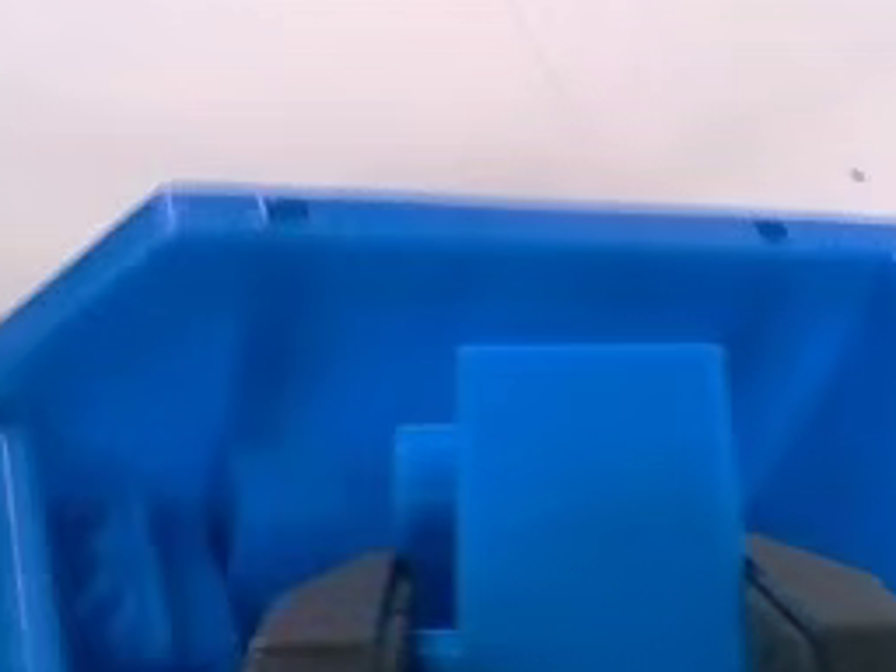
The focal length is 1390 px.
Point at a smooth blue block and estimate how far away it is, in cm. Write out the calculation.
Position in the image: (593, 551)
Edge pixels: (456, 563), (740, 563)
Apparent span = 740 - 456 = 284 px
Actual span ≈ 1.8 cm
Distance from the camera = focal length × actual span / apparent span = 1390 × 1.8 / 284 = 8.8 cm
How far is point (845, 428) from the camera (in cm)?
25.1
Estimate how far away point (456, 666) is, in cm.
8.6
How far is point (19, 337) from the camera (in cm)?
19.3
